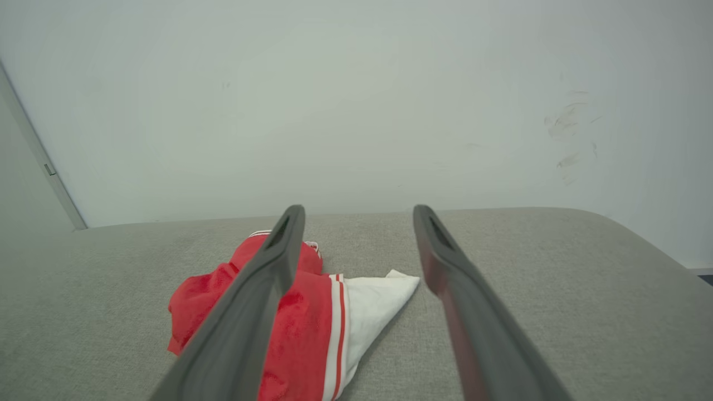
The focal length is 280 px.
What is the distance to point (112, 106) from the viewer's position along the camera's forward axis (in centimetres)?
67.5

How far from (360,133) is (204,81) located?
1.255 ft

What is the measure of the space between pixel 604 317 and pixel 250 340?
1.072 feet

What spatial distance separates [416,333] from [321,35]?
567mm

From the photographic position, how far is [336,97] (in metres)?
0.60

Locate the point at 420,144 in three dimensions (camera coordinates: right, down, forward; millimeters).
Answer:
(149, -120, 616)

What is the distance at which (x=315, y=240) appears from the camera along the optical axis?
40.6cm

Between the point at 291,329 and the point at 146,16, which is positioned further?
the point at 146,16

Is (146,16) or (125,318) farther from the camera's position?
(146,16)

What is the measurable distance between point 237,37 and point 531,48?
23.82 inches

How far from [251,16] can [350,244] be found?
521 mm

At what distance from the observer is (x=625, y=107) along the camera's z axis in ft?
1.74

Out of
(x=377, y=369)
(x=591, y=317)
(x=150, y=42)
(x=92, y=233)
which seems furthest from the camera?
(x=150, y=42)

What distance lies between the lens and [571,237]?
0.36 metres

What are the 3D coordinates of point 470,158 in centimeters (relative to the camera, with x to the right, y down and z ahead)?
(26.4, -8.8, 61.4)

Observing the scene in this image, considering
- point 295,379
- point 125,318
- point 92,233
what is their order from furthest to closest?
1. point 92,233
2. point 125,318
3. point 295,379

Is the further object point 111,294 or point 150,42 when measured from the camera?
point 150,42

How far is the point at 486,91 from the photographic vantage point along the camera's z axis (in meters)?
0.56

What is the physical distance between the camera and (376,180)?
26.08 inches

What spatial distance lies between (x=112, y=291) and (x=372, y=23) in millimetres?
619

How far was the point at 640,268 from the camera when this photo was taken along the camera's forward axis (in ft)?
0.97

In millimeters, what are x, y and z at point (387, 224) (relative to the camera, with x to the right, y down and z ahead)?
(53, 44, 441)

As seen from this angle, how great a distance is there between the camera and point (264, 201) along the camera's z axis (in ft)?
2.38
